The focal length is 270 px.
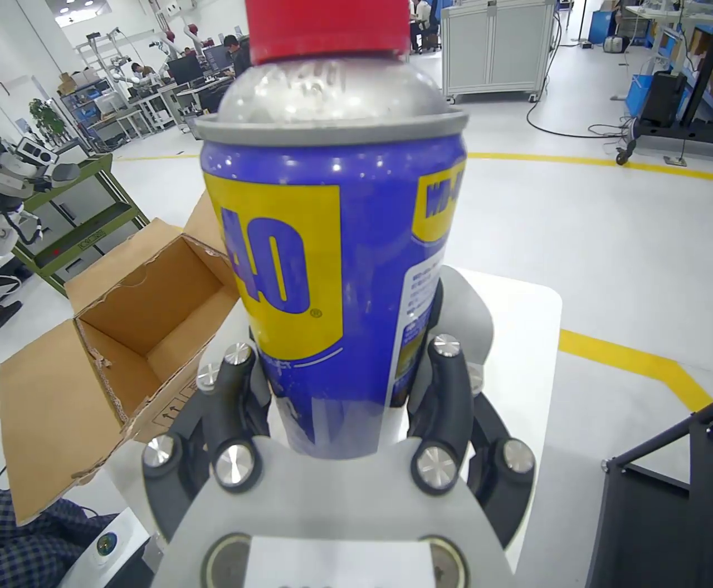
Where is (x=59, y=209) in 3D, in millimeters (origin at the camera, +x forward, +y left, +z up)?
(1430, 1656, 447)

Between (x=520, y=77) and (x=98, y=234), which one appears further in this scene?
(x=520, y=77)

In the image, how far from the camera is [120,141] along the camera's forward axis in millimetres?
4804

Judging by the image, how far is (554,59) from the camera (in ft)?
10.995

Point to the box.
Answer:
[51, 383]

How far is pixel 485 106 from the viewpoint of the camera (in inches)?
105.56

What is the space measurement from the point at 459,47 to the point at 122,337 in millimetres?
3478

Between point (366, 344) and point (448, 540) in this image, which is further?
point (366, 344)

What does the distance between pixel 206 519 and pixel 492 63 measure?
140.35 inches

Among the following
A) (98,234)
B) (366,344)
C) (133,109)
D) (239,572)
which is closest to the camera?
(239,572)

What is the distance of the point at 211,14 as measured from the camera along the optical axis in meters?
4.967

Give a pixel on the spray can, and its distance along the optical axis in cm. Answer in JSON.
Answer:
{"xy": [328, 239], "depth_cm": 5.5}

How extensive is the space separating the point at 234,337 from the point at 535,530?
1.015m

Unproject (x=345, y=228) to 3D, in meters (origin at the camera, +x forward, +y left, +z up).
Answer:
(0.054, 0.000, 0.012)

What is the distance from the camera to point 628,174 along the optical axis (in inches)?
58.23

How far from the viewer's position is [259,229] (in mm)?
57

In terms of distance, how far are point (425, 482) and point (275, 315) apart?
5.1 centimetres

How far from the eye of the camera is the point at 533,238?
52.77 inches

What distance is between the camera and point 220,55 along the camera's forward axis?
4244 millimetres
